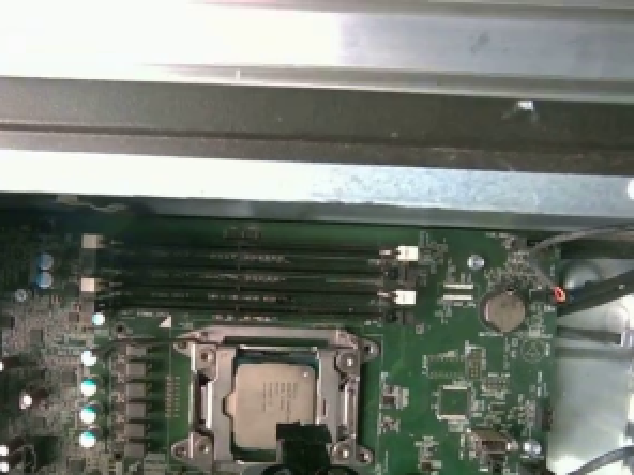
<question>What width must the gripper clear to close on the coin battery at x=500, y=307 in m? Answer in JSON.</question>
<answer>{"answer_m": 0.024}</answer>
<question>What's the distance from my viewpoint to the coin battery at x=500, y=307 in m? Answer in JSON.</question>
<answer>{"answer_m": 0.223}</answer>
